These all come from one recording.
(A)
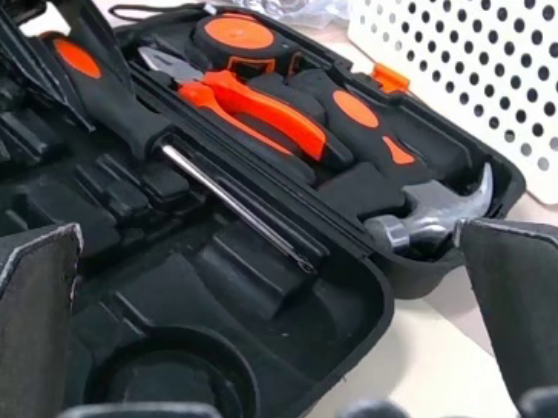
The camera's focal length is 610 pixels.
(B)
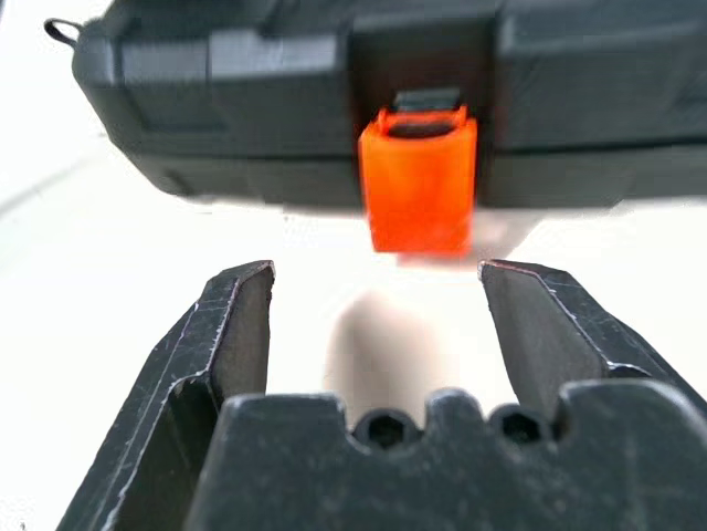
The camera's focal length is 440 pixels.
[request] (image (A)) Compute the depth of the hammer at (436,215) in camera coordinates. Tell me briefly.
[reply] The depth is 29.6 cm.
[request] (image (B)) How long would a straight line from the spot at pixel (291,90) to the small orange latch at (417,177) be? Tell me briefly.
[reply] I get 3.9 cm.
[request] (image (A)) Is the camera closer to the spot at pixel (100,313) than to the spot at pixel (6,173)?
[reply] Yes.
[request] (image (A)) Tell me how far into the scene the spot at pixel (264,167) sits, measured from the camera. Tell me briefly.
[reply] The spot at pixel (264,167) sits about 28.0 cm away.
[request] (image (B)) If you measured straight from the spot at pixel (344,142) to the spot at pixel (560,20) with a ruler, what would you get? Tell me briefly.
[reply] Roughly 5.7 cm.
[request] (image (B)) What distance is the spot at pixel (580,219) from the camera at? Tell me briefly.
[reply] About 13.3 cm.
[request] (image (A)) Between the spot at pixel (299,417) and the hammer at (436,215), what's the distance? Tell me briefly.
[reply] Around 13.0 cm, point to point.
